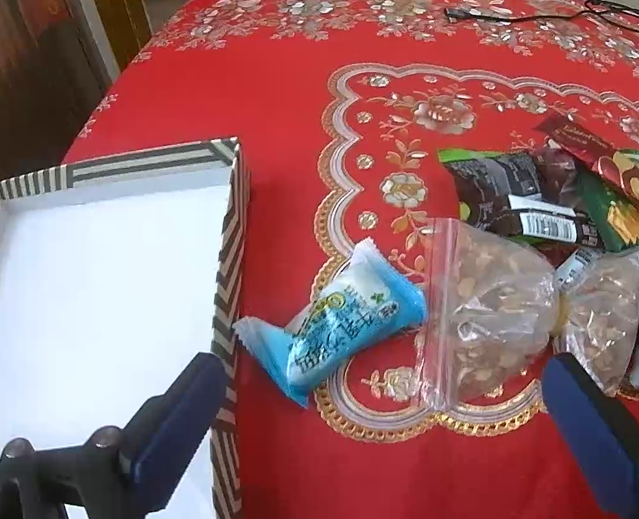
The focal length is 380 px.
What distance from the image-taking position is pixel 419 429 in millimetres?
154

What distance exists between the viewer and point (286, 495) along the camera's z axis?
0.475 ft

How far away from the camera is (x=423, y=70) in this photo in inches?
10.97

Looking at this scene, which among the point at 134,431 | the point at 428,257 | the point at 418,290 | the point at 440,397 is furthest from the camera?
the point at 428,257

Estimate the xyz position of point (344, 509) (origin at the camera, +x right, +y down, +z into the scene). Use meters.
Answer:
(0.006, 0.109, 0.140)

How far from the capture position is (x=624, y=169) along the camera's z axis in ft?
0.501

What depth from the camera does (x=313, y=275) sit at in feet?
0.643

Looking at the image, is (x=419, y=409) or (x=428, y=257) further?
(x=428, y=257)

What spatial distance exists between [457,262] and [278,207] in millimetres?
106

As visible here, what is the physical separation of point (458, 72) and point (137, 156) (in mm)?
255

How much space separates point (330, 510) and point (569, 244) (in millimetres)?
170

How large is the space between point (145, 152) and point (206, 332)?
10.9 cm

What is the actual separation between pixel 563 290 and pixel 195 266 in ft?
0.607

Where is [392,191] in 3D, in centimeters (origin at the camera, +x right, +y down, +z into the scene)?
(4.2, -4.0, 21.7)

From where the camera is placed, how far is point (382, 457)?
149 millimetres

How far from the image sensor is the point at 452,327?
0.486 feet

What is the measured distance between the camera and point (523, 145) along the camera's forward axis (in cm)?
23.2

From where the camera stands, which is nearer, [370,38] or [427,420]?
[427,420]

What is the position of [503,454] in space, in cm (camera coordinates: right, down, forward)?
(8.0, 9.1, 14.3)

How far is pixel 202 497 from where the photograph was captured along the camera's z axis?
14.3cm

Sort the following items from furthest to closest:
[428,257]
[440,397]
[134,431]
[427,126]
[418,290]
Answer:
1. [427,126]
2. [428,257]
3. [418,290]
4. [440,397]
5. [134,431]

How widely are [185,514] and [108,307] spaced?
116 millimetres

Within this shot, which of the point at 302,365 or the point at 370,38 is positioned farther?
the point at 370,38
